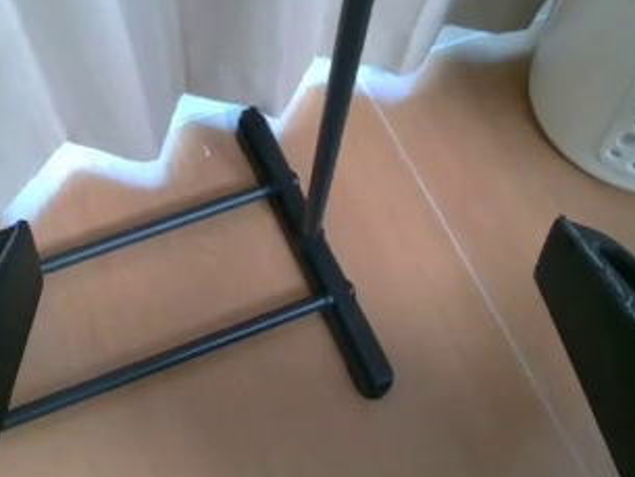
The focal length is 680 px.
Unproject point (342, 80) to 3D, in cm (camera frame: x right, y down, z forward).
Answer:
(1.9, -13.2, 58.3)

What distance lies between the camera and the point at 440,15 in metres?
0.921

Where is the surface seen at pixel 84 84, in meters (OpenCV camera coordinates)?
(-0.260, -0.172, 0.745)

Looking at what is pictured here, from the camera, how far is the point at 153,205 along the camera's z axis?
2.896 feet

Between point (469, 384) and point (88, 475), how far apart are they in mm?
447

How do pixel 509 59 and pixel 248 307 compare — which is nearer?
pixel 248 307

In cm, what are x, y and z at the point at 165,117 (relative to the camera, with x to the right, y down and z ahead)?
(-19.5, -15.4, 86.2)

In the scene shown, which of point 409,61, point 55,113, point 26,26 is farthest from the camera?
point 409,61

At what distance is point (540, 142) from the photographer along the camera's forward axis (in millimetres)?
990

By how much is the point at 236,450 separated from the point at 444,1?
604 mm

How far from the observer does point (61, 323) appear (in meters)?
0.788

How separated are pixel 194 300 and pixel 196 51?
0.308 meters

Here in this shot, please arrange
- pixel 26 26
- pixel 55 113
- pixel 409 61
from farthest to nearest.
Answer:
pixel 409 61 → pixel 55 113 → pixel 26 26

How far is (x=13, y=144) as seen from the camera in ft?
2.523

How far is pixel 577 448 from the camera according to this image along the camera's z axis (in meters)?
0.795

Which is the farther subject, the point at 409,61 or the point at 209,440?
the point at 409,61

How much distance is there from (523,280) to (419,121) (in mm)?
266

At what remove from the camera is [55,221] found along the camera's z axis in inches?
33.61

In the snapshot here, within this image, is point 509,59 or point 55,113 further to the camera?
point 509,59

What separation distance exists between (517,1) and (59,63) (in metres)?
0.621

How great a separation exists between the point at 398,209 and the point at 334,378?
24.7 centimetres

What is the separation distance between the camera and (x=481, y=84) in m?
1.030

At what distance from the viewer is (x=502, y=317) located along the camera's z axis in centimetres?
86.0
